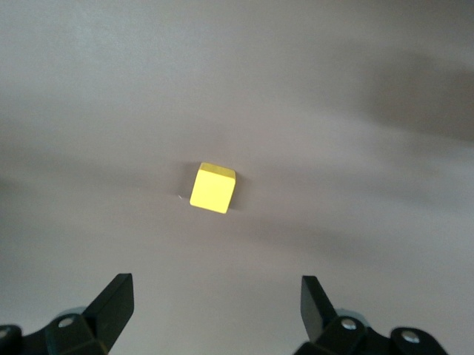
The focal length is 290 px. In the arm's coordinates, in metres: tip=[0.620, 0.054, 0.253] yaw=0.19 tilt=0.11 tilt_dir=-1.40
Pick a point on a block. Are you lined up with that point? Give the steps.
Block: at (213, 188)
Where the gripper would land: (229, 187)
Gap right in the picture ≈ -0.019 m
Gap up in the picture ≈ 0.000 m
Picture right, in the arm's axes = (cos(yaw), sin(yaw)) = (cos(0.19), sin(0.19)) = (0.982, 0.189)
Picture up, in the arm's axes = (-sin(yaw), cos(yaw)) = (-0.189, 0.982)
Move = gap right × picture right + gap up × picture up = -0.019 × (0.982, 0.189) + 0.000 × (-0.189, 0.982) = (-0.019, -0.004) m
Target = tip + move = (0.620, 0.054) + (-0.019, -0.004) = (0.601, 0.050) m
Distance to move = √((-0.019)² + (-0.004)²) = 0.019 m
Lined up (within 0.02 m)? 0.019 < 0.02, so yes
